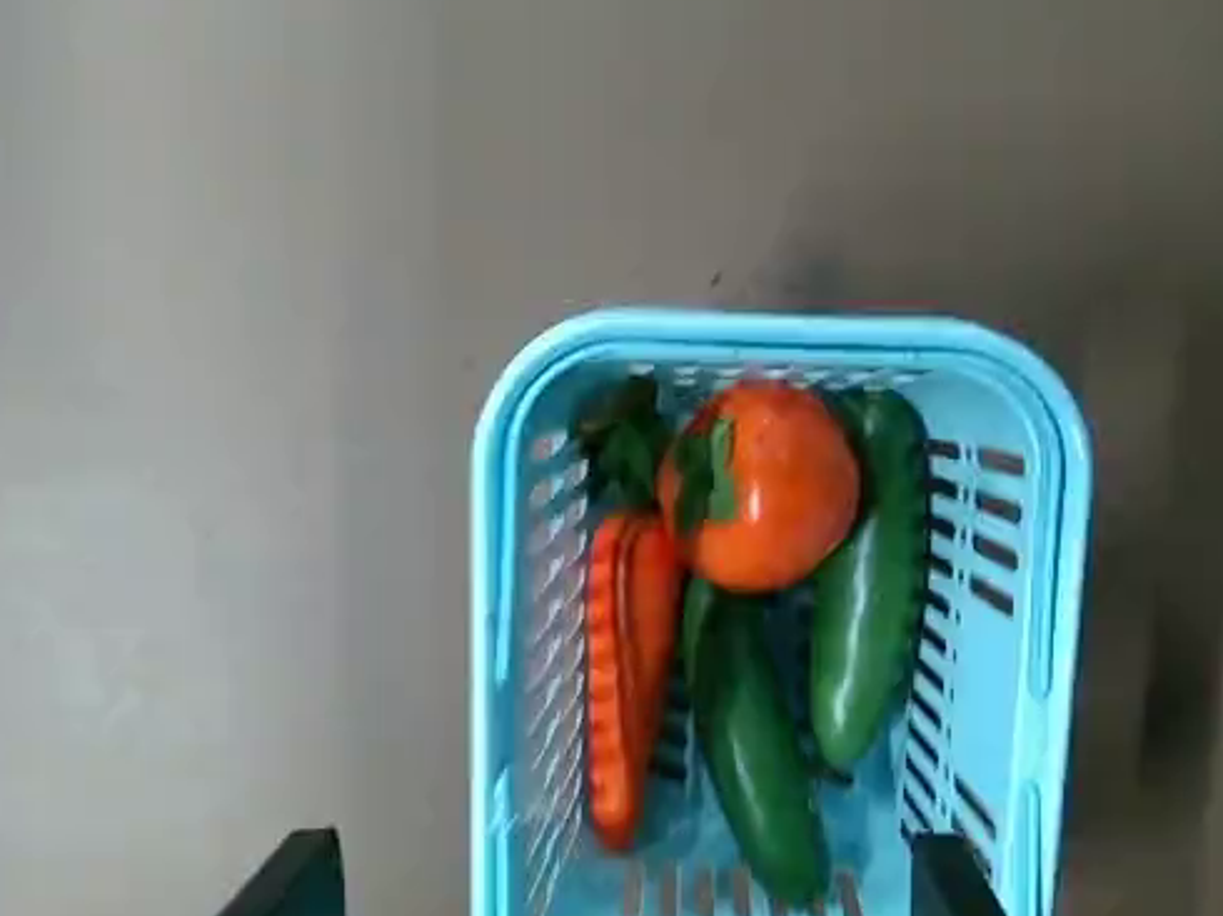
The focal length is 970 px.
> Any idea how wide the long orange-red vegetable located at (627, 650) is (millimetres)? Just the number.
38
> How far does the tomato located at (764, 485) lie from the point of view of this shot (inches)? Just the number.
14.8
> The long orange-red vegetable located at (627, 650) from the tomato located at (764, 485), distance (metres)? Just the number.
0.106
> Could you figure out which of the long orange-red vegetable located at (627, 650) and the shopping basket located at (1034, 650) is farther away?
long orange-red vegetable
